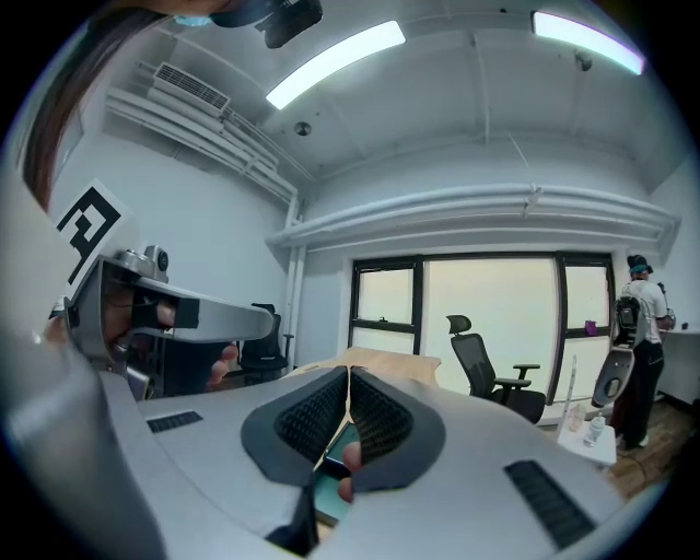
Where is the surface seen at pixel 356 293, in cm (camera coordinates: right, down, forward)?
(7.6, 14.7, 236.6)

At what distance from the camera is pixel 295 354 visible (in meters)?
2.410

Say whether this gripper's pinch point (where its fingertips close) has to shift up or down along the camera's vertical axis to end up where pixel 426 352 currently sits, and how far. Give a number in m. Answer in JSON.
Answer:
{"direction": "down", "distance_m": 0.803}

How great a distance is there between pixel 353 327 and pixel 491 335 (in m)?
1.789

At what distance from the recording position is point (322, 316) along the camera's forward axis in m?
2.251

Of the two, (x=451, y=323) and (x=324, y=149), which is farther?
(x=324, y=149)

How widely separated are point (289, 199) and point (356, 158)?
1.229 meters

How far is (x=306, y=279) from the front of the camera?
2.491 metres

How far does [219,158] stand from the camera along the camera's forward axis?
4.347ft

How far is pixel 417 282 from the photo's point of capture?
6.336 ft

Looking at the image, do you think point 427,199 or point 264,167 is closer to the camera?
point 427,199

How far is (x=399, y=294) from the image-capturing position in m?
2.106

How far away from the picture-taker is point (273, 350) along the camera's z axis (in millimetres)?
1991

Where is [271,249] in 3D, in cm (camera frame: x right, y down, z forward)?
(-122.8, -52.6, 235.7)

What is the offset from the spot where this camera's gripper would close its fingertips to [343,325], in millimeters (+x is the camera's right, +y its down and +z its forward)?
(-87, 521, 2087)

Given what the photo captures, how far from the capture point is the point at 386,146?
6.272 ft

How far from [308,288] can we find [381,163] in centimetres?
211.8

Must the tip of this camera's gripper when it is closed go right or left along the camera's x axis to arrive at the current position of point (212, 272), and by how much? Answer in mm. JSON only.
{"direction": "left", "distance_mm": 1654}

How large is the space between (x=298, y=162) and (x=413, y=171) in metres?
1.739

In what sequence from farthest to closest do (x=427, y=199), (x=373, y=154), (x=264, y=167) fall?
1. (x=373, y=154)
2. (x=264, y=167)
3. (x=427, y=199)

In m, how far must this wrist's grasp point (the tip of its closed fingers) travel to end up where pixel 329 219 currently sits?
1.780

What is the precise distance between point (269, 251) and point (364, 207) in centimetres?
162.9

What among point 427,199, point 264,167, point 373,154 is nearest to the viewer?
point 427,199

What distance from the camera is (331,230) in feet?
6.261

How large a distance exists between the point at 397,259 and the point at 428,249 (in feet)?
1.560

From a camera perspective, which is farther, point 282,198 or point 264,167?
point 282,198

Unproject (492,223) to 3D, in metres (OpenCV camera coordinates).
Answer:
(1.458, -0.618, 1.303)
